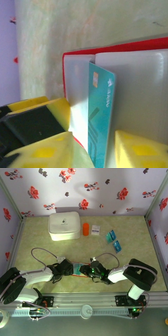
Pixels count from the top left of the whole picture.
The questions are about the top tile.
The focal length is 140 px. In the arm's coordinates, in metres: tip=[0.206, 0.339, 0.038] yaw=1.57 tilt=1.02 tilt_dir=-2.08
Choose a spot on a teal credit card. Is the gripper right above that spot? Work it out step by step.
Teal credit card: at (101, 115)
Going straight down, the gripper lands at: (107, 133)
Gap right in the image: about -0.005 m
Gap up in the image: about 0.013 m
Image right, in the arm's axes = (cos(yaw), sin(yaw)) = (cos(1.57), sin(1.57)) = (0.001, 1.000)
Image up, in the arm's axes = (-sin(yaw), cos(yaw)) = (-1.000, 0.001)
Move = gap right * image right + gap up * image up = -0.005 * (0.001, 1.000) + 0.013 * (-1.000, 0.001) = (-0.013, -0.005) m
Target = tip + move = (0.206, 0.339) + (-0.013, -0.005) = (0.193, 0.334) m
Distance to move = sqrt((-0.013)^2 + (-0.005)^2) = 0.014 m
Lined up (within 0.02 m)? 0.014 < 0.02, so yes
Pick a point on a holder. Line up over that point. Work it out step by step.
Holder: at (136, 46)
Going straight down, the gripper lands at: (107, 133)
Gap right in the image: about 0.018 m
Gap up in the image: about 0.062 m
Image right, in the arm's axes = (cos(yaw), sin(yaw)) = (cos(1.57), sin(1.57)) = (0.001, 1.000)
Image up, in the arm's axes = (-sin(yaw), cos(yaw)) = (-1.000, 0.001)
Move = gap right * image right + gap up * image up = 0.018 * (0.001, 1.000) + 0.062 * (-1.000, 0.001) = (-0.062, 0.018) m
Target = tip + move = (0.206, 0.339) + (-0.062, 0.018) = (0.144, 0.357) m
Distance to move = sqrt((-0.062)^2 + 0.018^2) = 0.065 m
Already lined up (within 0.02 m)? 0.065 >= 0.02, so no
